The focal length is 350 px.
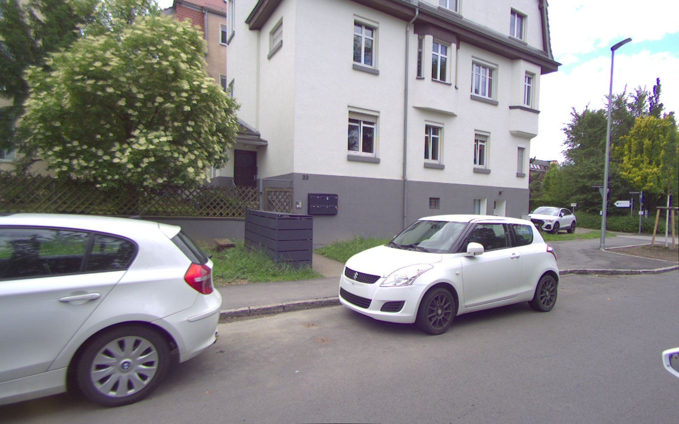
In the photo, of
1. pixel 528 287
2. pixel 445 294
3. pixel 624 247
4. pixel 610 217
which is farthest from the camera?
pixel 610 217

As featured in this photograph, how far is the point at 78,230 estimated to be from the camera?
897 centimetres

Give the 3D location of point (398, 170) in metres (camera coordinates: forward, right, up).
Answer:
(14.56, 2.33, 1.76)

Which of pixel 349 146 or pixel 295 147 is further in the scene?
pixel 349 146

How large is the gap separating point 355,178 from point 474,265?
9.09 m

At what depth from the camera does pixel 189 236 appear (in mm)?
10345

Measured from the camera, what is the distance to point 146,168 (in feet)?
27.4

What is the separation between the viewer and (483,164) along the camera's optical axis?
1763cm

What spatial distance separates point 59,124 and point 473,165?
1604cm

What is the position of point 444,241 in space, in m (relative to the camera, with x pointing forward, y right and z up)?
(6.37, 1.87, -0.47)

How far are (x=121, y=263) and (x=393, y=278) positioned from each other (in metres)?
3.03

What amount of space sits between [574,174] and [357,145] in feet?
97.6

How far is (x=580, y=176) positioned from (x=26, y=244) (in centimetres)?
3745

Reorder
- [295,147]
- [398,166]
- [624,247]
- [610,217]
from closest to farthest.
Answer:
[295,147]
[398,166]
[624,247]
[610,217]

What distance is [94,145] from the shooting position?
9249mm

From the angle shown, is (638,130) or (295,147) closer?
(295,147)

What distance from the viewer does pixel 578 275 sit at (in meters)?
9.77

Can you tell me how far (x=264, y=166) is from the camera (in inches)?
580

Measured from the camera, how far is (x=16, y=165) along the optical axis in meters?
15.5

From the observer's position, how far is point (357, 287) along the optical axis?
465cm

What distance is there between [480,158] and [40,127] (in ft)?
55.9

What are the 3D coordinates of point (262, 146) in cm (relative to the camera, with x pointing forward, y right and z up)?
(1498, -343, 280)

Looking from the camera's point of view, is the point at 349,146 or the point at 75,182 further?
the point at 349,146
